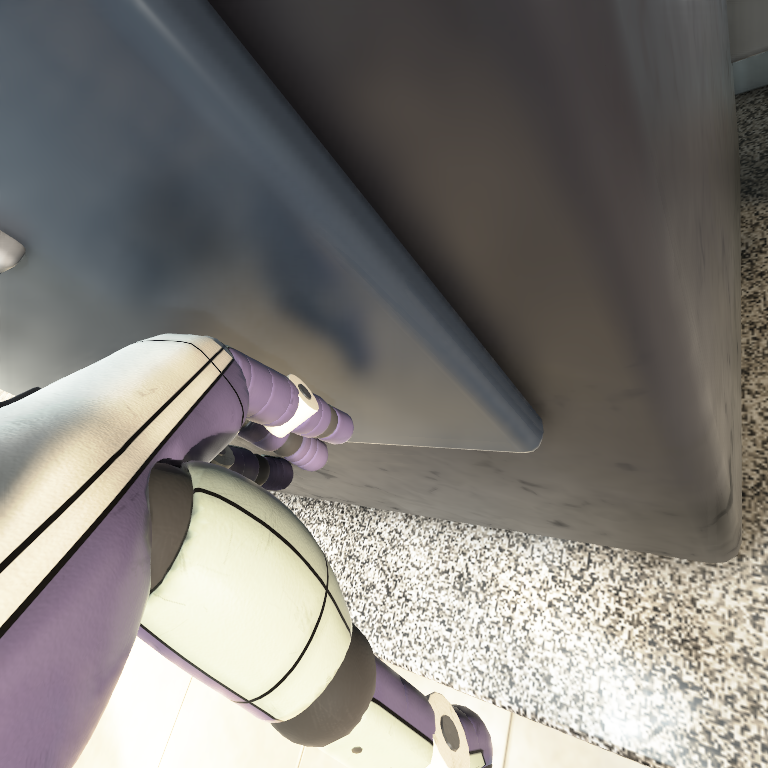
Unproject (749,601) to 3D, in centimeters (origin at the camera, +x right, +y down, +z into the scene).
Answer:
(27.7, 16.5, 37.8)

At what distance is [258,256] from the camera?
0.139 m

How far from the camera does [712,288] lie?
0.237 meters

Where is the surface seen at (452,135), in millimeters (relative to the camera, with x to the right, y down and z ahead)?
(15, -54, 108)

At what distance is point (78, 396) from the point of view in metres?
0.079

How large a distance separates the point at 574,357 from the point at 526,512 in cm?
25.7

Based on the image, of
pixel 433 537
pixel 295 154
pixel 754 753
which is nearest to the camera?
pixel 295 154

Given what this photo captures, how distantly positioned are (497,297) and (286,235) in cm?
6.8

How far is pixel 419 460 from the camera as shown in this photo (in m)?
0.350

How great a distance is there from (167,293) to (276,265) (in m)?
0.058

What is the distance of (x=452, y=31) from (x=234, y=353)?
0.090 metres

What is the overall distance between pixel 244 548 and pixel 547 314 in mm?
117

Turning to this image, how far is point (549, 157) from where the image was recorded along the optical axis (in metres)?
0.108

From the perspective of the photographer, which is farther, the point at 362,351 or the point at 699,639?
the point at 699,639

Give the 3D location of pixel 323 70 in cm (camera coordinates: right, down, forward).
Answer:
(-1.2, -6.5, 10.3)

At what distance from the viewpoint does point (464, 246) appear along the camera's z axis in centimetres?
13.9

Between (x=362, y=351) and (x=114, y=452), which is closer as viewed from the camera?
(x=114, y=452)

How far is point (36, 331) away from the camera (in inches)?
10.27

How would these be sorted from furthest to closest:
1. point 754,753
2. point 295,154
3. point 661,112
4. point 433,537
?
point 433,537, point 754,753, point 661,112, point 295,154

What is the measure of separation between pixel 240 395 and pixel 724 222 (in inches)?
13.19

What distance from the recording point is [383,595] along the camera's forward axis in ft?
1.812

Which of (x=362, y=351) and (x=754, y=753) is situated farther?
(x=754, y=753)

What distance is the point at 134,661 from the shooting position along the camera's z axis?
6.767 feet
